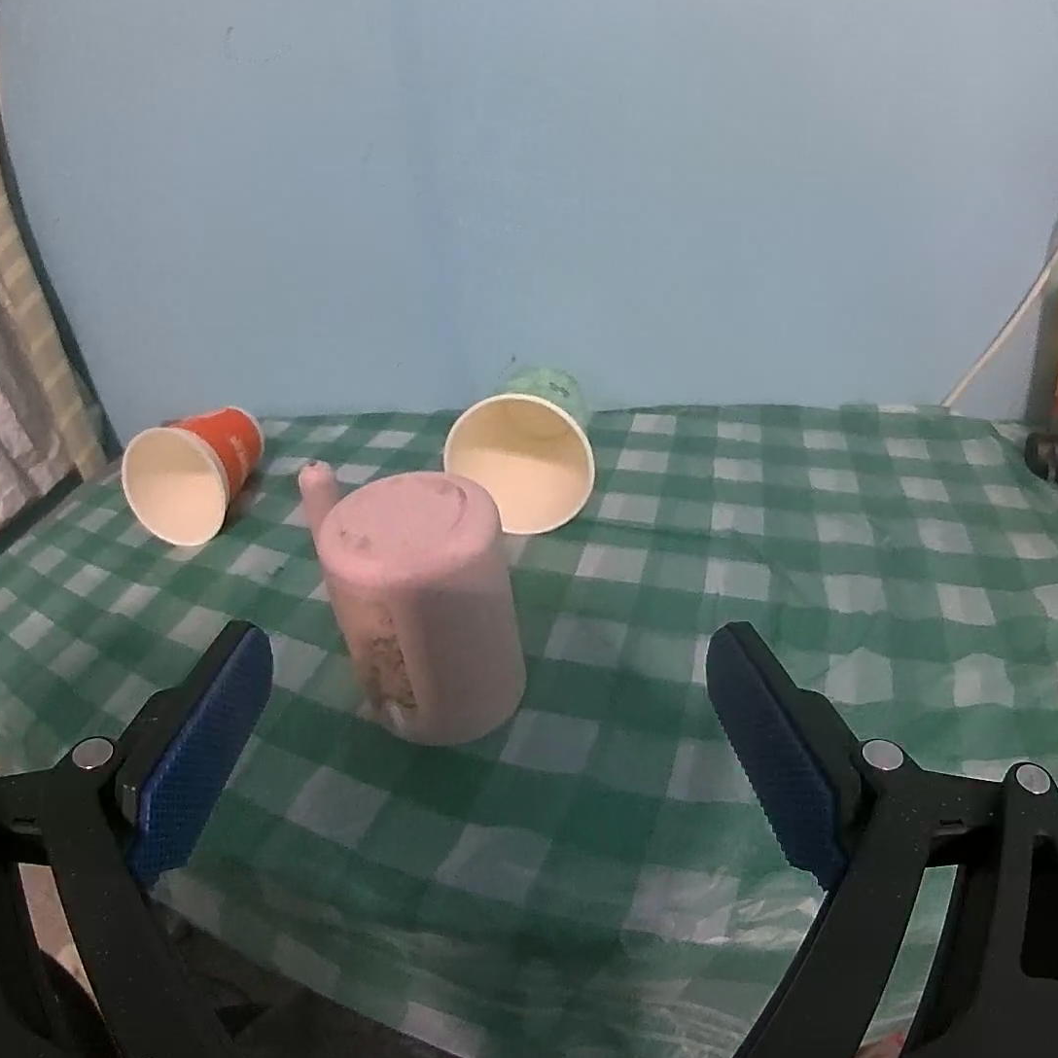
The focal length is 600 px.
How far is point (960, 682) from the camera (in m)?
0.20
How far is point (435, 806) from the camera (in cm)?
20.7
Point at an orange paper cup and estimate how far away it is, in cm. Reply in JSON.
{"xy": [183, 474], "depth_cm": 40.9}
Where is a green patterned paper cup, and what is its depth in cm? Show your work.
Location: (517, 442)
Opposite edges: (489, 396), (577, 511)
Size in the image = sqrt((577 - 489)^2 + (511 - 396)^2) = 145 px
Physical size ≈ 8.6 cm
Distance from the camera = focal length * physical size / size in the image = 600 * 8.6 / 145 = 35.6 cm
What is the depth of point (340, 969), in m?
0.15
